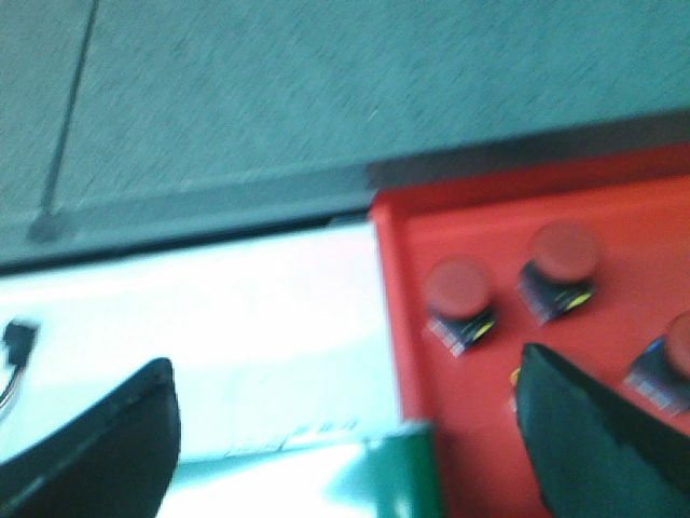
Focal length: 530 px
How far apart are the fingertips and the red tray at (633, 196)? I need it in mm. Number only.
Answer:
349
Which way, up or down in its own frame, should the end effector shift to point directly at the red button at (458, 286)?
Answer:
down
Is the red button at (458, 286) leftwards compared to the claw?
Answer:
nope
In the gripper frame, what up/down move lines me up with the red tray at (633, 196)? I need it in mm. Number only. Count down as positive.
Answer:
31
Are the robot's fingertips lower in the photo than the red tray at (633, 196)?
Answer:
yep
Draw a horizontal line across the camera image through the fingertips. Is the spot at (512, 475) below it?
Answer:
yep
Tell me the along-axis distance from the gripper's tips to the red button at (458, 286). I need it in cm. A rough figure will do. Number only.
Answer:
18
